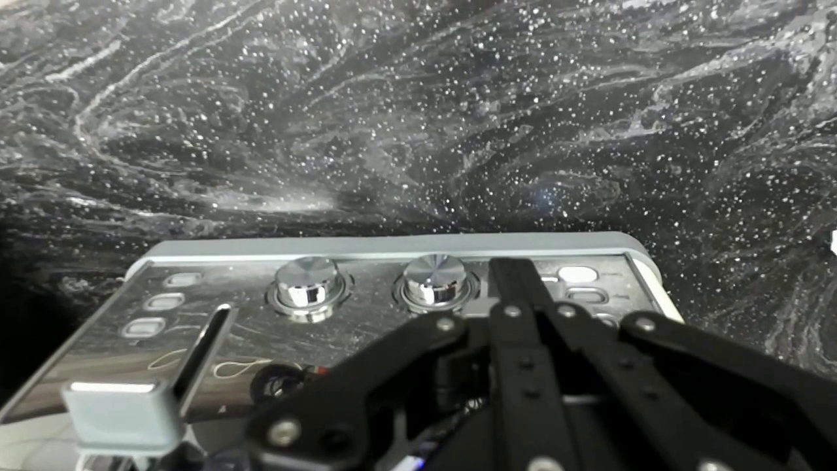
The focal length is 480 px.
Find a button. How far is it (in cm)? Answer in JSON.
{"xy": [578, 274], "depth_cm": 21.4}
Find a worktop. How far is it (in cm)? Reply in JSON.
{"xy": [392, 131], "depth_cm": 23.4}
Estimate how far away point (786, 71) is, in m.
0.21
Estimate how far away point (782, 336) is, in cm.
27.9
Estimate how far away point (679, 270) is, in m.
0.26
